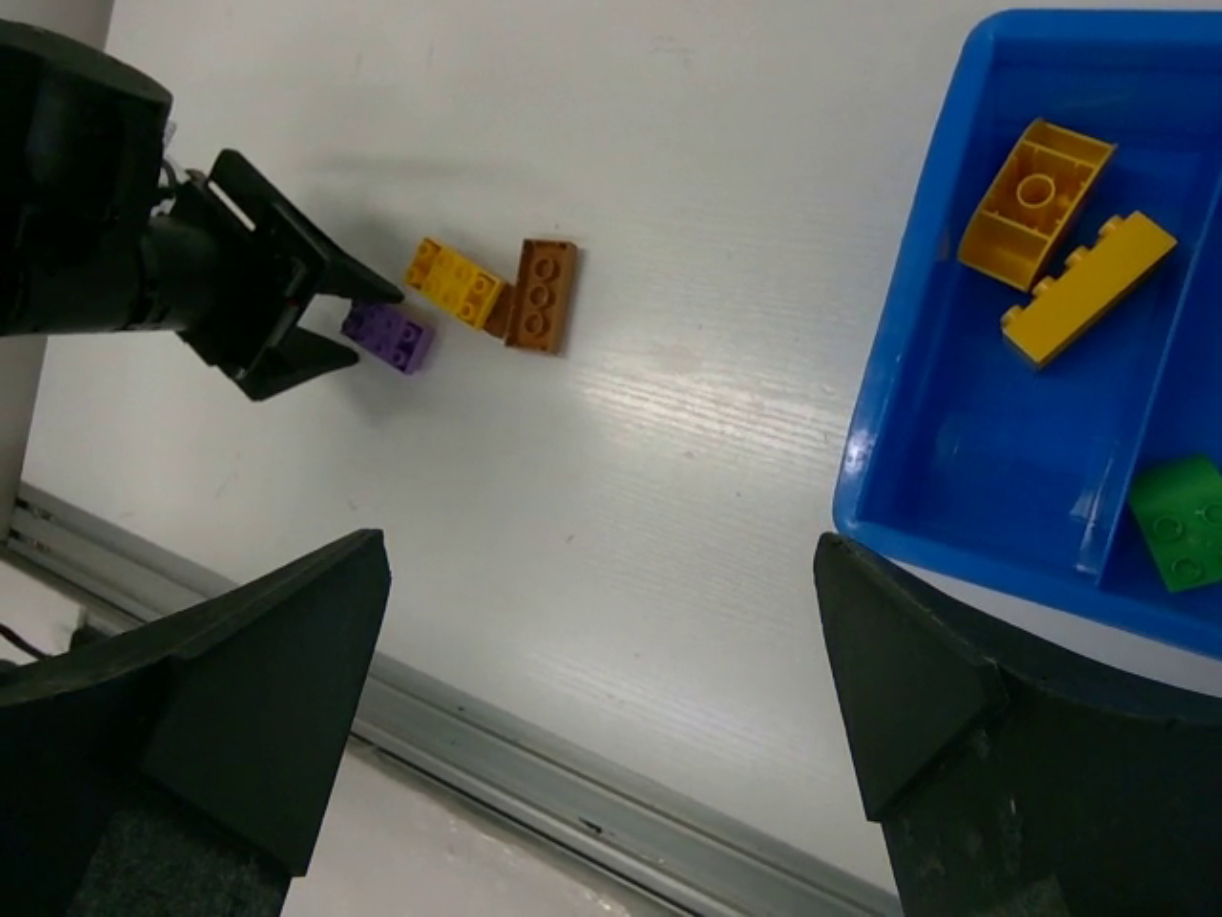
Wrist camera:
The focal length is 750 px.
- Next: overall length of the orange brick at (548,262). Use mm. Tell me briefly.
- It comes to about 61 mm.
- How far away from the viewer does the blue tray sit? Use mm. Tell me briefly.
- Roughly 330 mm from the viewpoint.
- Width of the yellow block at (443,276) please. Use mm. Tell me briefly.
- Roughly 30 mm.
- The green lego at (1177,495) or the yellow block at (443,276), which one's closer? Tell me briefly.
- The green lego is closest.
